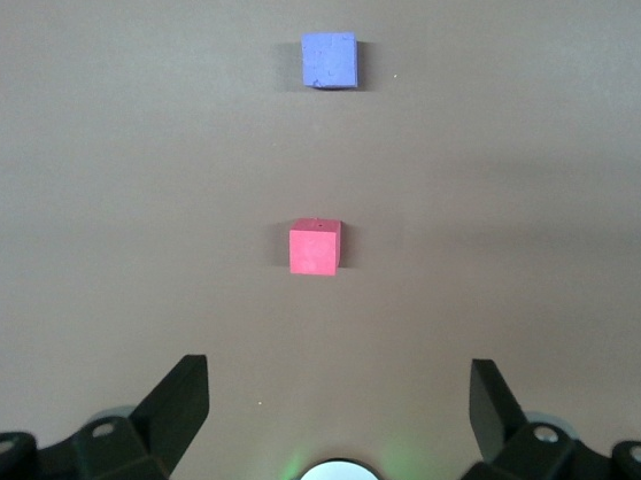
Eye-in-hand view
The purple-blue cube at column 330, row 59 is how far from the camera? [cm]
51.8 centimetres or so.
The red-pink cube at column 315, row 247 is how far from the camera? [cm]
57.2 centimetres or so.
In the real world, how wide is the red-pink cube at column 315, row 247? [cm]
6.7 centimetres or so.
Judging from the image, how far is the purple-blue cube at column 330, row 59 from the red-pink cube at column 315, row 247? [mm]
I'd say 231 millimetres.
